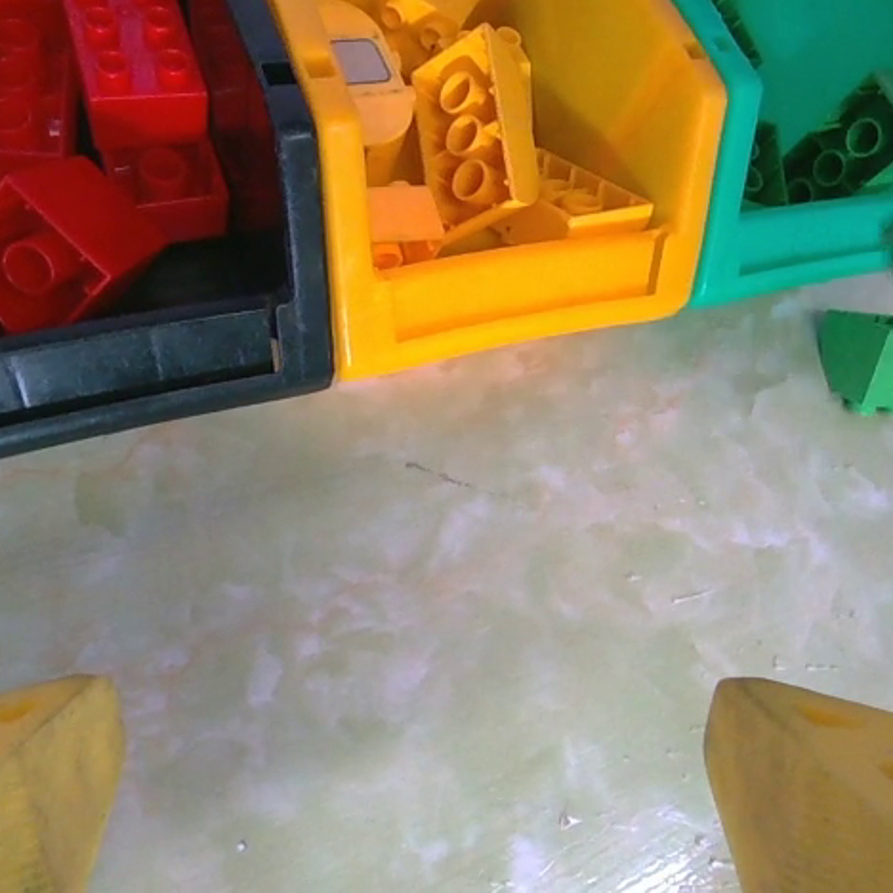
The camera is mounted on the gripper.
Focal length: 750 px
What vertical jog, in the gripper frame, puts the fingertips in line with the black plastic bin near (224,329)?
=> The end-effector-frame vertical offset from the gripper line to the black plastic bin near (224,329) comes out to 0.5 centimeters up.
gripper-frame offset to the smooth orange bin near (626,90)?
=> The hand-frame displacement from the fingertips to the smooth orange bin near (626,90) is 6.5 centimeters to the right, 5.3 centimeters up and 18.9 centimeters forward.
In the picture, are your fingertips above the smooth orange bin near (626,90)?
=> No.
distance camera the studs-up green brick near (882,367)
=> Seen from the camera, the studs-up green brick near (882,367) lies at a depth of 26.6 centimeters.
